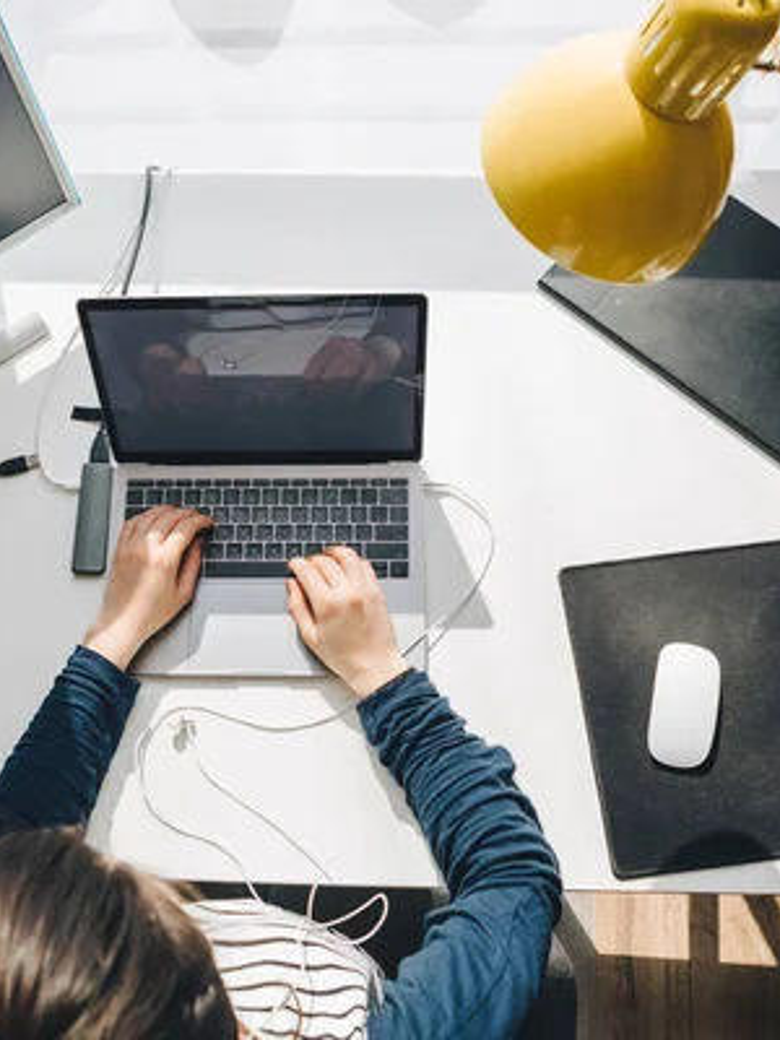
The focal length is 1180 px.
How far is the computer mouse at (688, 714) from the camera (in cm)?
102.5
